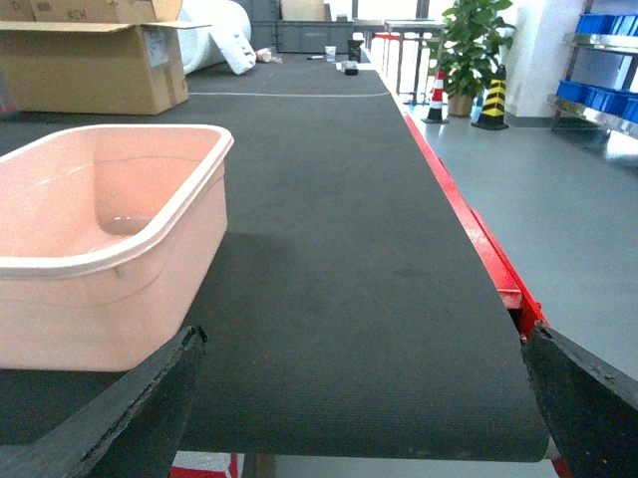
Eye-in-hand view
Give the depth of the surface at (x=155, y=418) relative to the camera.
Answer: 8.1 centimetres.
does the box at pixel (x=110, y=259) sit further than 12 centimetres away from the lens
True or false?
Answer: true
Taking the surface at (x=274, y=281) as the closer one, how much farther is the surface at (x=271, y=130)?
Answer: Depth difference is 58.6 centimetres.
Now find how far the surface at (x=138, y=275) is from the box at pixel (x=110, y=259).
Answer: They're about 3.7 centimetres apart.
Checking: how far is the surface at (x=26, y=23) from my camera right now?
Answer: Roughly 110.2 centimetres.
